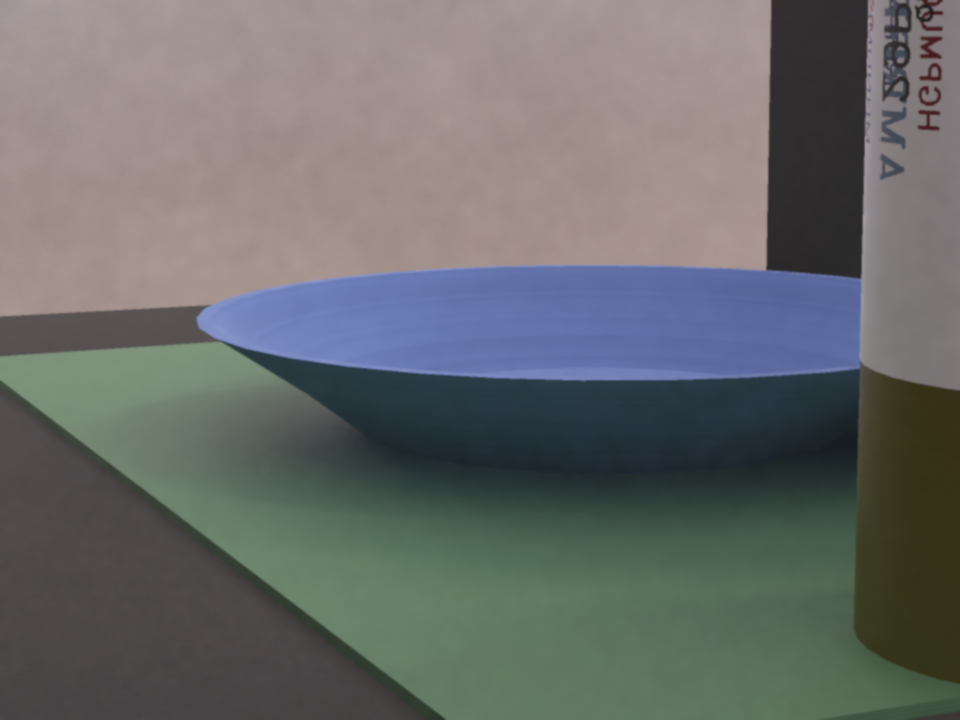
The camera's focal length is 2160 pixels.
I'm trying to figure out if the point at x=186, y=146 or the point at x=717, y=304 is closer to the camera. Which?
the point at x=717, y=304

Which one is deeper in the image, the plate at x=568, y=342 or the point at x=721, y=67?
the point at x=721, y=67

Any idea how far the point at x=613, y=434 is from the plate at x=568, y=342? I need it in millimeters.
roughly 125 mm

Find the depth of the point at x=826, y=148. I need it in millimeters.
roughly 659 mm

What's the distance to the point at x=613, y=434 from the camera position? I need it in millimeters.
roughly 407 mm

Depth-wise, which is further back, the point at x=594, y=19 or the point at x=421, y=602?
the point at x=594, y=19

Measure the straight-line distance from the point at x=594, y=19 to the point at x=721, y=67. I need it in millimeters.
roughly 66 mm

